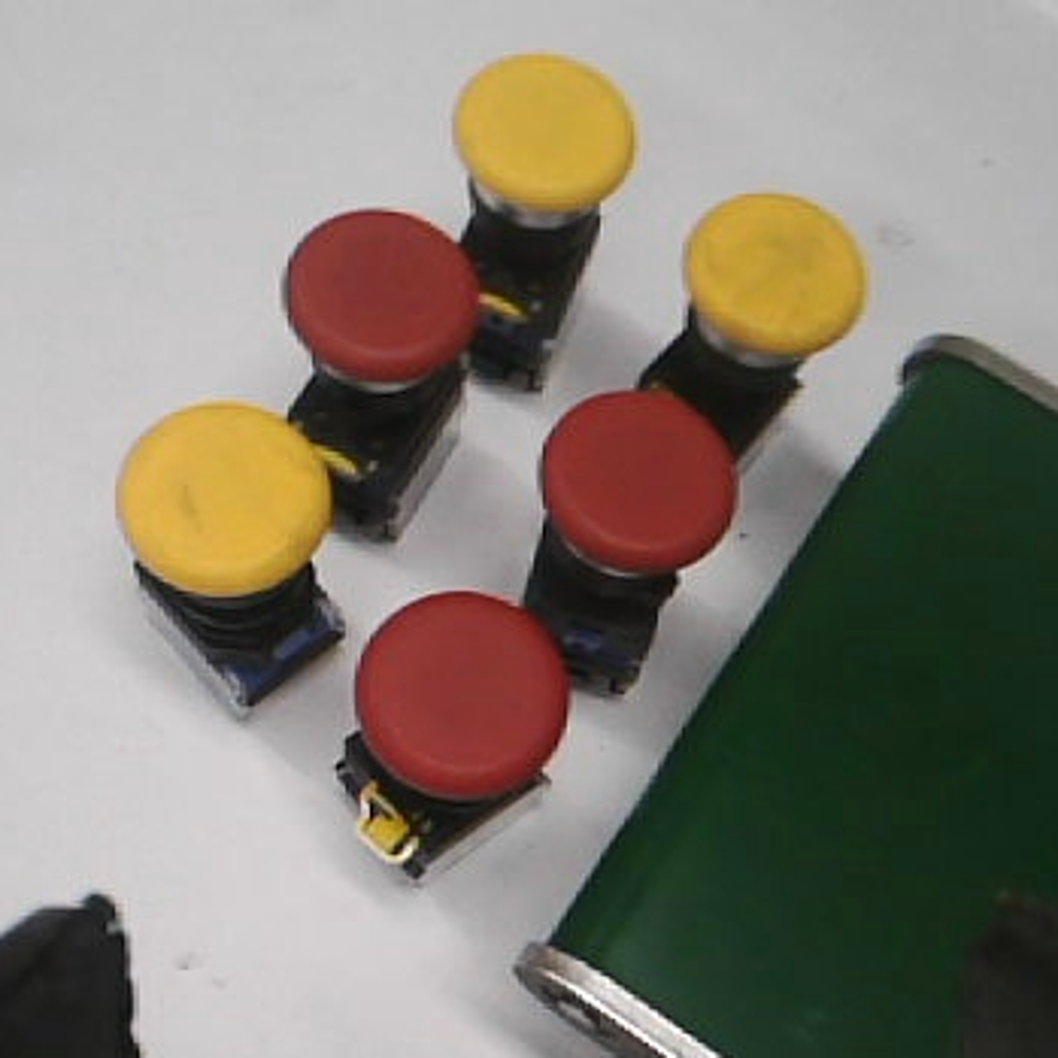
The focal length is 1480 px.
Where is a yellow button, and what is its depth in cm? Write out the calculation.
Location: (225, 492)
Edge pixels: (119, 500), (328, 500)
Apparent size = 328 − 119 = 209 px
Physical size ≈ 3.7 cm
Depth = focal length × physical size / apparent size = 1480 × 3.7 / 209 = 26.2 cm
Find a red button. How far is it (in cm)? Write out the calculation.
Location: (462, 680)
Edge pixels: (356, 695), (568, 695)
Apparent size = 568 − 356 = 212 px
Physical size ≈ 3.7 cm
Depth = focal length × physical size / apparent size = 1480 × 3.7 / 212 = 25.8 cm
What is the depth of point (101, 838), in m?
0.32
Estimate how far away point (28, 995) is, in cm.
9.4
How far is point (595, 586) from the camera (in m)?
0.29
